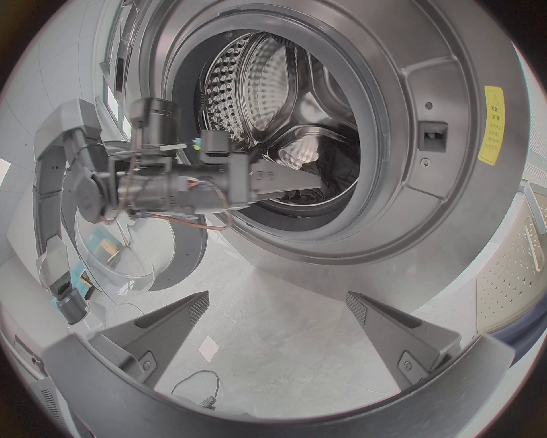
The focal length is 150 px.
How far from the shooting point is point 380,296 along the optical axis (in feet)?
0.820

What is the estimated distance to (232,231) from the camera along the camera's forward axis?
15.16 inches

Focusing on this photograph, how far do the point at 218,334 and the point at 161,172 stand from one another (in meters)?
0.607

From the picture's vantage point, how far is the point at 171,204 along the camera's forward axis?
12.7 cm

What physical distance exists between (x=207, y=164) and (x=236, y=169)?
0.040 metres

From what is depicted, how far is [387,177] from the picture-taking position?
102 mm

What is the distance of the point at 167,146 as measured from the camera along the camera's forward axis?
11.2 cm

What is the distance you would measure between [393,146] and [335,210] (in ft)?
0.469

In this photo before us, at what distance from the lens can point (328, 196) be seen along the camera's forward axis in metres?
0.281

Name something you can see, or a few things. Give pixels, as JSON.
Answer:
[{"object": "thin cable", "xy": [218, 381]}]

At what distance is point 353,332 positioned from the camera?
0.322 metres

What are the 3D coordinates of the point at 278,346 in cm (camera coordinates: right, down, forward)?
(1.4, 39.9, 36.9)

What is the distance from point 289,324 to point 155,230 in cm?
46.4

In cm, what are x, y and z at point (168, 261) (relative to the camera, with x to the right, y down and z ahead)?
(-29.1, 11.9, 34.5)

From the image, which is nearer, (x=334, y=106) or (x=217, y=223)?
(x=334, y=106)

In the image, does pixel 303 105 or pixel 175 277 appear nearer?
pixel 303 105

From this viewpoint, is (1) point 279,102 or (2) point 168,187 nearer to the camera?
(2) point 168,187

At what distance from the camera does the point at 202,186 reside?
131 mm
